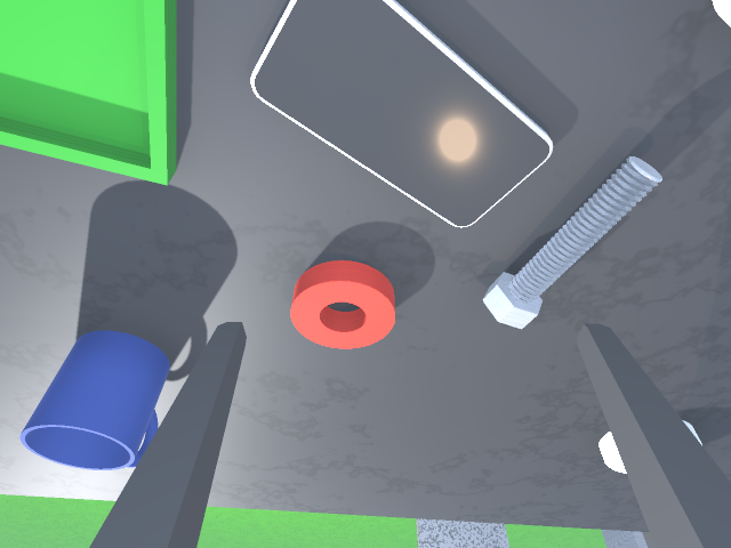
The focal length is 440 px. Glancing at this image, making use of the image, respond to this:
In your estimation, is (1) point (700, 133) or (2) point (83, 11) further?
(1) point (700, 133)

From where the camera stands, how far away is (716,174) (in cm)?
23.8

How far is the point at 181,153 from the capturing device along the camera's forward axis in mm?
235

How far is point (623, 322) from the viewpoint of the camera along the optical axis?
327mm

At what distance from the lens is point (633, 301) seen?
1.021 feet

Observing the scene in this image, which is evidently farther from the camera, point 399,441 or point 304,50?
point 399,441

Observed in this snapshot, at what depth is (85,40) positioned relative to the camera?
0.634 feet

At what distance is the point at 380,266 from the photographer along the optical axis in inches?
11.45

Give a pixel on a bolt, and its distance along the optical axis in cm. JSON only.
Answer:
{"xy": [569, 244], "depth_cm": 24.6}

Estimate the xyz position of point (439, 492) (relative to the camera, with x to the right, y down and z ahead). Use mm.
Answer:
(97, 287, 575)

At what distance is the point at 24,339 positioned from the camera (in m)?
0.354

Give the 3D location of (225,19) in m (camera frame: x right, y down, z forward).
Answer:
(-0.060, -0.110, 0.189)

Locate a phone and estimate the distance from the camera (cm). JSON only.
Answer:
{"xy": [399, 104], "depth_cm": 20.6}

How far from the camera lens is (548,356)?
35.9 centimetres

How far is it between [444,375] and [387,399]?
64 mm

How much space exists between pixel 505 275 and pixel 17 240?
0.315 meters

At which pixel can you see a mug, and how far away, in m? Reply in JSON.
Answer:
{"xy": [101, 402], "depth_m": 0.306}

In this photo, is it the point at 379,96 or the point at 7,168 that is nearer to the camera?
the point at 379,96

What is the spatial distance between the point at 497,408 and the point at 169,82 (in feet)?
1.231

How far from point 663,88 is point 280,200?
201 millimetres
